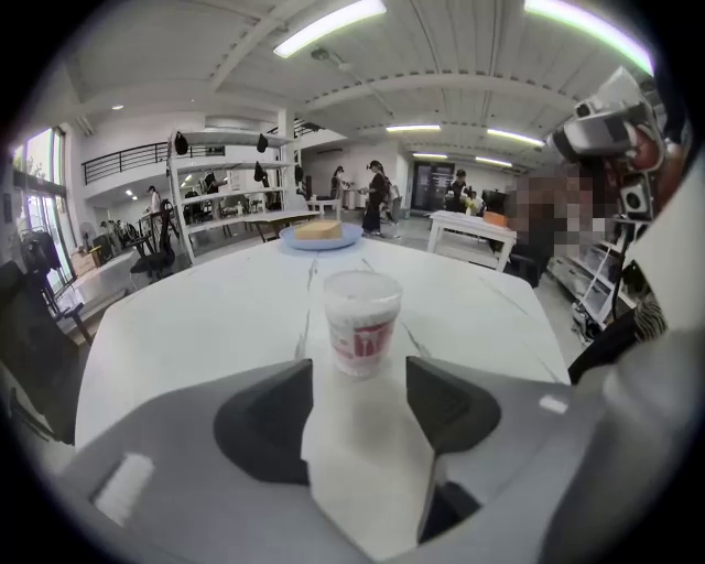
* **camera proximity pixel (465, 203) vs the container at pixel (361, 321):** The container at pixel (361, 321).
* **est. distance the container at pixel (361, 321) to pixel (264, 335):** 6 in.
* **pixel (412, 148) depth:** 191 in.
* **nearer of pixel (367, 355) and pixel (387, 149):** Pixel (367, 355).
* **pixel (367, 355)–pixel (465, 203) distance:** 114 in.
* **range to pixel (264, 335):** 7 in.
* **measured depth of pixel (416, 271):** 13 in.
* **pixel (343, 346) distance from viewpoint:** 5 in.
